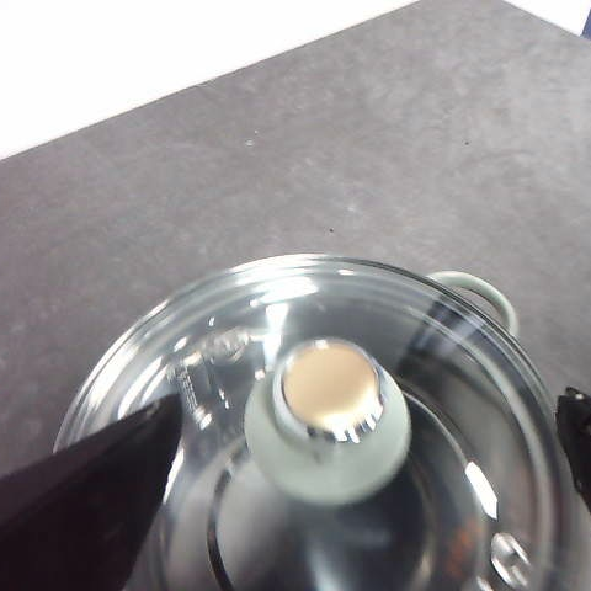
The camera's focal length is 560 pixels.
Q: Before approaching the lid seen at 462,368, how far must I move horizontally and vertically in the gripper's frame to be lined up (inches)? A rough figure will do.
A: right: 2; down: 3
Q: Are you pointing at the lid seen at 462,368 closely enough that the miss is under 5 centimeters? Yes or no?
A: No
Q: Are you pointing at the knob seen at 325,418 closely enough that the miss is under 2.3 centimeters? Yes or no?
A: No
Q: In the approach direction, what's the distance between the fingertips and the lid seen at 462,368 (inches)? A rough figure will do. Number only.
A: 7
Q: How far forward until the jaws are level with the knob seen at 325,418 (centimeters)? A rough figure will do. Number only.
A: 8
